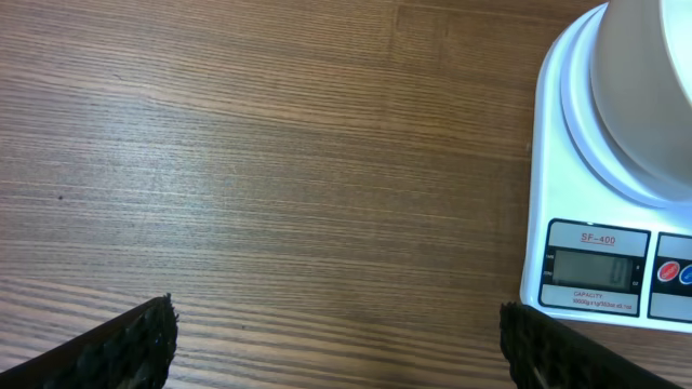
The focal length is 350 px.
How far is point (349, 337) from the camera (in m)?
0.220
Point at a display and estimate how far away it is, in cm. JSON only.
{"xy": [587, 270], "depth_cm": 21.7}
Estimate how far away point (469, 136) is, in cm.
24.1
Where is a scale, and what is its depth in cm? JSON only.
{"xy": [609, 263], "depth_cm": 21.7}
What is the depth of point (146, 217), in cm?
21.9
